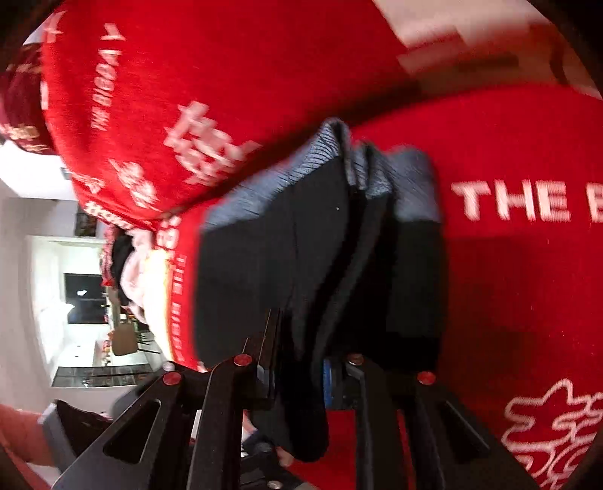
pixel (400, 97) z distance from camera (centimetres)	17.5
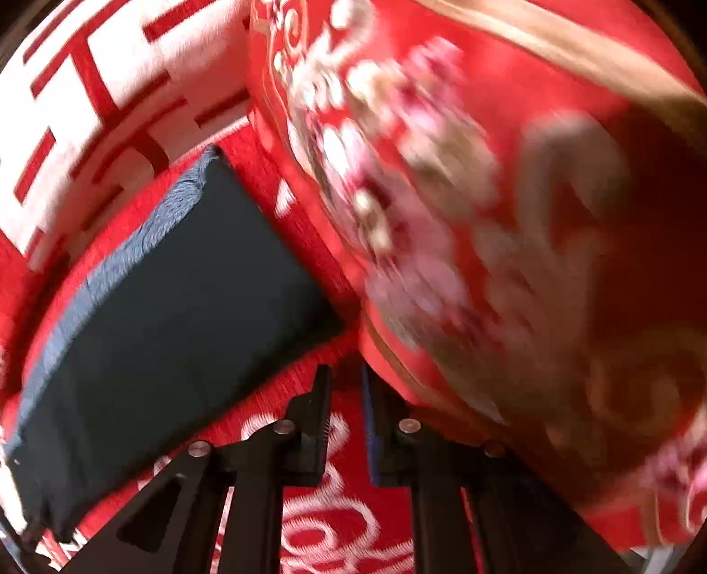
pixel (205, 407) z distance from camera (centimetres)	14.6
